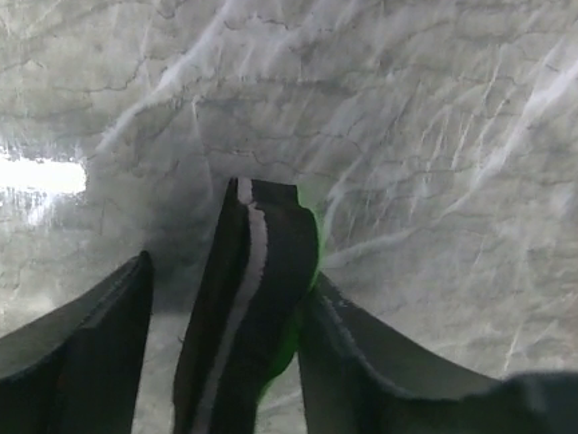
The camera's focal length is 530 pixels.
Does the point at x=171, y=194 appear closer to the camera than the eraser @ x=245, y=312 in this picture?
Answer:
no
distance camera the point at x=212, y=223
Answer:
14.8 cm
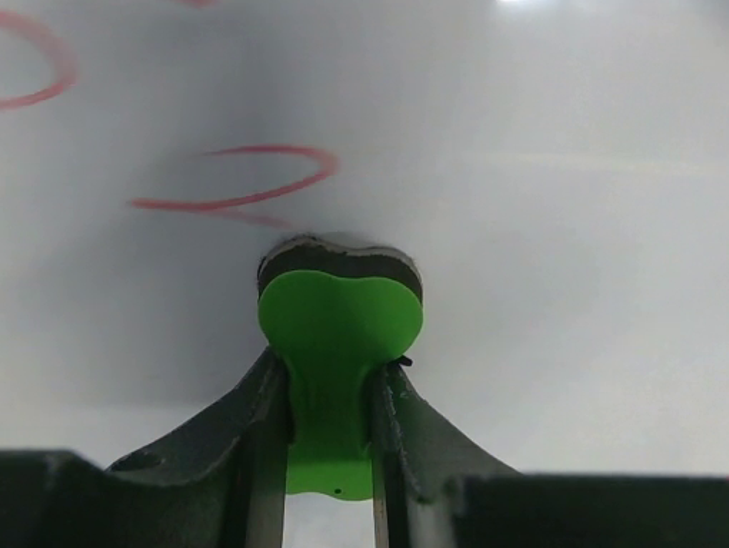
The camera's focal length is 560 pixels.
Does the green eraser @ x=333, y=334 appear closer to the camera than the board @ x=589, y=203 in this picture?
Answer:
yes
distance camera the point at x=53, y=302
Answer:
14.9 cm
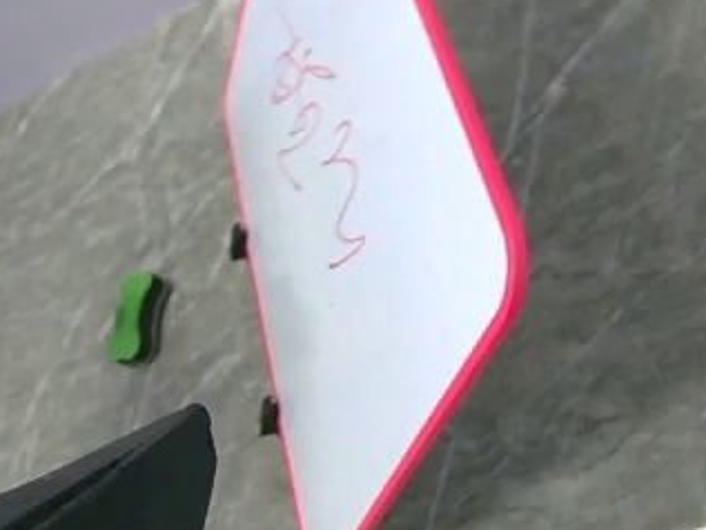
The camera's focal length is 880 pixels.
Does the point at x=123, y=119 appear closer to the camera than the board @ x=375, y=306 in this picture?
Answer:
no
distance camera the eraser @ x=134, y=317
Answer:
71.0 cm
